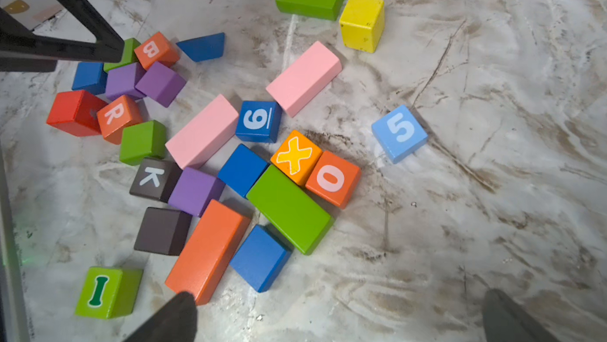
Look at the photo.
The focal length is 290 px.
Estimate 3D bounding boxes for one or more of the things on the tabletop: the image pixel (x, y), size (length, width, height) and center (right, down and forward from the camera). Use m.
1. green block: [107, 293], [0.030, 0.027, 0.019], [-0.134, 0.077, 0.237] m
2. purple cube: [194, 189], [0.033, 0.029, 0.016], [-0.078, 0.014, 0.241] m
3. blue block: [258, 121], [0.031, 0.029, 0.015], [-0.034, -0.037, 0.243] m
4. pink rectangular block: [214, 126], [0.058, 0.031, 0.015], [-0.078, -0.029, 0.254] m
5. pink rectangular block: [296, 87], [0.058, 0.031, 0.015], [0.002, -0.071, 0.242] m
6. blue block: [200, 49], [0.036, 0.019, 0.024], [-0.088, -0.109, 0.276] m

